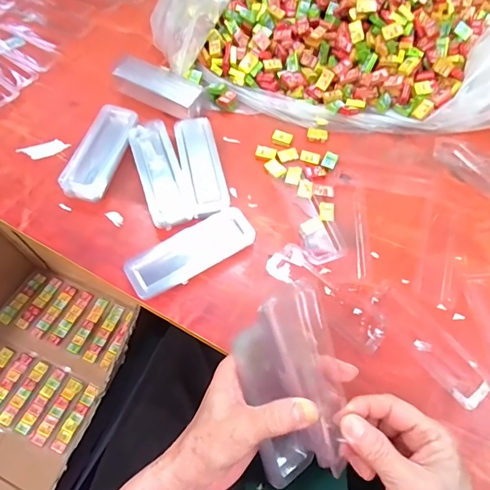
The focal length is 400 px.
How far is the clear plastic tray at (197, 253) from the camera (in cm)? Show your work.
Edges: (132, 287), (248, 221)
True size ≈ 14.5 cm
Apparent size = √((248 - 132)² + (287 - 221)²) = 133 px
Distance from the camera = focal length · true size / apparent size = 400 · 14.5 / 133 = 43.6 cm
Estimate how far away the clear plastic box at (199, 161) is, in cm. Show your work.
Edges: (188, 118), (214, 213)
True size ≈ 12.1 cm
Apparent size = √((214 - 188)² + (213 - 118)²) = 98 px
Distance from the camera = focal length · true size / apparent size = 400 · 12.1 / 98 = 49.4 cm
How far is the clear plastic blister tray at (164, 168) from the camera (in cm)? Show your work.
Edges: (145, 123), (175, 225)
True size ≈ 12.7 cm
Apparent size = √((175 - 145)² + (225 - 123)²) = 106 px
Distance from the camera = focal length · true size / apparent size = 400 · 12.7 / 106 = 47.9 cm
